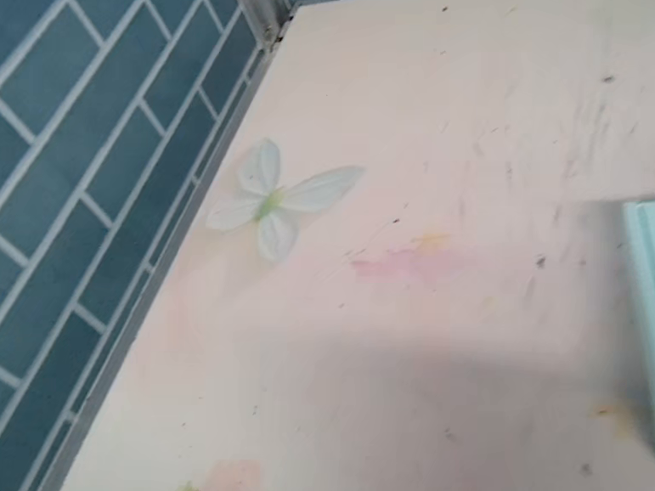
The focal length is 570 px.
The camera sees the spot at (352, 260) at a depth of 35.3 cm.
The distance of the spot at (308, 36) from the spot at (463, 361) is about 33.7 cm.
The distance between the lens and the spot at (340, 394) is 30.2 cm.
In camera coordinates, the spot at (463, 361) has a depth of 28.8 cm.
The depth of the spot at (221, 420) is 32.0 cm.
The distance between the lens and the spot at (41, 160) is 39.4 cm.
